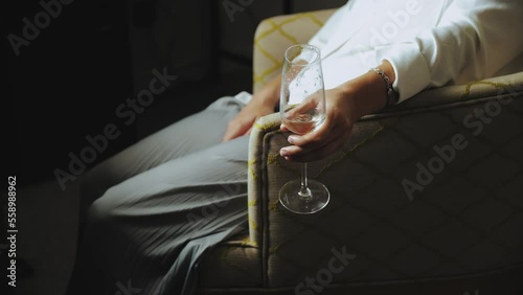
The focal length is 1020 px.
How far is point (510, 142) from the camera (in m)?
1.44
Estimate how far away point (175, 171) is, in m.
1.56
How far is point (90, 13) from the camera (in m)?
2.06
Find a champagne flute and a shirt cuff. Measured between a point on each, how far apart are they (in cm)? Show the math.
Champagne flute: at (302, 121), depth ≈ 136.9 cm
Shirt cuff: at (406, 68), depth ≈ 143.1 cm
Difference across the image ≈ 16.6 cm
Depth difference = 143.1 - 136.9 = 6.2 cm
Total distance = √(difference across the image² + depth difference²) = √(16.6² + 6.2²) = 17.7 cm
